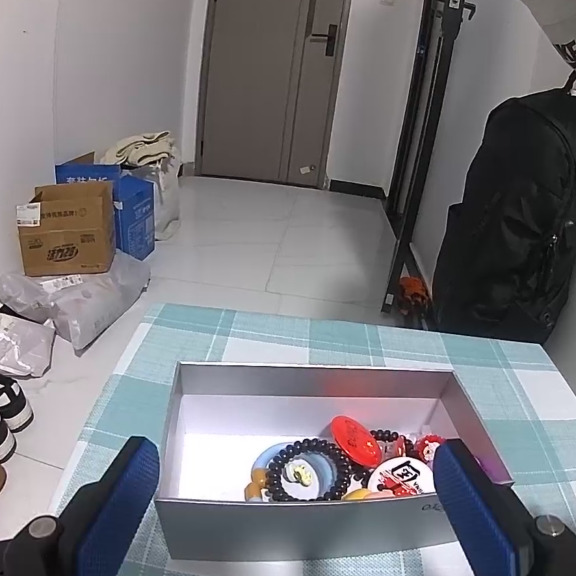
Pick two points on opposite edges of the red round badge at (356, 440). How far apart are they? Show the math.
Real size ~ 4.1 cm
Edge pixels: (334, 417), (379, 464)
Size in the image = sqrt((379 - 334)**2 + (464 - 417)**2) = 65 px
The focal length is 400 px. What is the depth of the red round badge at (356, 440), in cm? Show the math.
Depth = focal length * real size / size in the image = 400 * 4.1 / 65 = 25.2 cm
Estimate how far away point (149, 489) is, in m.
0.10
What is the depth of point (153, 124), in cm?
175.2
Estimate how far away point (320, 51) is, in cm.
190.5
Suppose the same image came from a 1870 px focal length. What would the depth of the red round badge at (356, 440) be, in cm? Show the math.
Depth = focal length * real size / size in the image = 1870 * 4.1 / 65 = 118.0 cm
